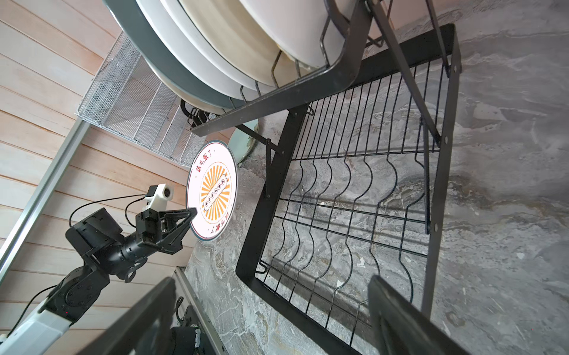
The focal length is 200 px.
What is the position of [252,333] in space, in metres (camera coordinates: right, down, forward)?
(-0.034, 0.289, 0.385)

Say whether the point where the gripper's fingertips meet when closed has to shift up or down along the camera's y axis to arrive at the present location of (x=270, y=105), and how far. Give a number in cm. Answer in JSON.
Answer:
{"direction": "up", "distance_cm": 10.4}

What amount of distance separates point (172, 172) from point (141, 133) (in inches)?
7.93

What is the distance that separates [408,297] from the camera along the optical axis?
0.785ft

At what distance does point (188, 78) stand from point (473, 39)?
40.9 centimetres

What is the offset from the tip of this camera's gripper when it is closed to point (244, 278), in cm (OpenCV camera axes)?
(-5.1, 14.1, 29.6)

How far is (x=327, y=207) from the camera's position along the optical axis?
369mm

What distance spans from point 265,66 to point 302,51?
36 millimetres

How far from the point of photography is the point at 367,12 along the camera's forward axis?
0.122 meters

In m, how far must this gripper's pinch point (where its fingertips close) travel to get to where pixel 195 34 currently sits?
0.153

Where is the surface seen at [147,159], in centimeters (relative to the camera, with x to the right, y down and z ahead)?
(-42.0, -4.8, 68.2)

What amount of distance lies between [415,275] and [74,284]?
53.7 centimetres

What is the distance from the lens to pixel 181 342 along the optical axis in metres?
0.452

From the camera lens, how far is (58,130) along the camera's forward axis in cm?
55.0

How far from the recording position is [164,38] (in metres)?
0.152

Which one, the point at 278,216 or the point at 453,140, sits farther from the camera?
the point at 278,216

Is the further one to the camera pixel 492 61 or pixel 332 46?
pixel 492 61

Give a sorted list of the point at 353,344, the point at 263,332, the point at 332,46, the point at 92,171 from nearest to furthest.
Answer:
the point at 332,46 < the point at 353,344 < the point at 263,332 < the point at 92,171

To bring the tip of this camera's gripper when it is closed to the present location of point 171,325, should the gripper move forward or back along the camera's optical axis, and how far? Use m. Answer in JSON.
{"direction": "back", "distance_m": 0.017}

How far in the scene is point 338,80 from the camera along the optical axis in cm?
12.1

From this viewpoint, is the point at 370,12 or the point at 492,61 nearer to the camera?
the point at 370,12

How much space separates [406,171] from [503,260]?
0.430 feet

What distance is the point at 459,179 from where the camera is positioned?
0.808ft

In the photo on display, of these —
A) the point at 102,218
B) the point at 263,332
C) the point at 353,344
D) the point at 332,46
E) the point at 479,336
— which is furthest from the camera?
the point at 102,218

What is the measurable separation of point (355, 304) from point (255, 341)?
0.705 feet

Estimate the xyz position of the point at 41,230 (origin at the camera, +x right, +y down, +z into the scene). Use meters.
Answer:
(-0.630, 0.143, 0.545)

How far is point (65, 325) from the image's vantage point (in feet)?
1.118
